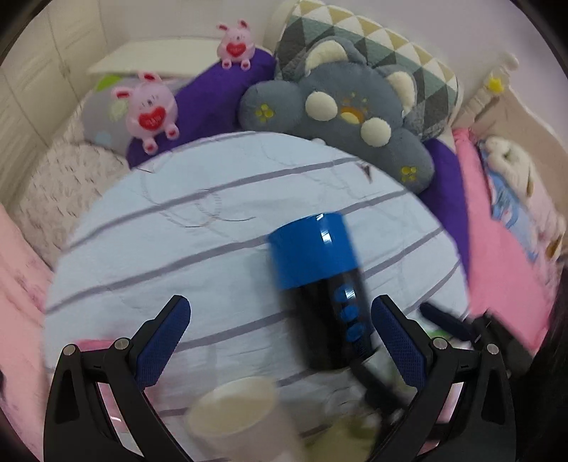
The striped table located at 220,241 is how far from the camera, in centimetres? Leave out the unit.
18.8
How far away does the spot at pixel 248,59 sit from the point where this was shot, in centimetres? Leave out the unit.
49.0
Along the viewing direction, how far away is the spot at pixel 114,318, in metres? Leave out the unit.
0.145
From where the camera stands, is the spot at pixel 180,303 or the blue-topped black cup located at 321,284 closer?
spot at pixel 180,303
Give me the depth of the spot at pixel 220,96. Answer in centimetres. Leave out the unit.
45.9
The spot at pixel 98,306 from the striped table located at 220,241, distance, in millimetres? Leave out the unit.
140
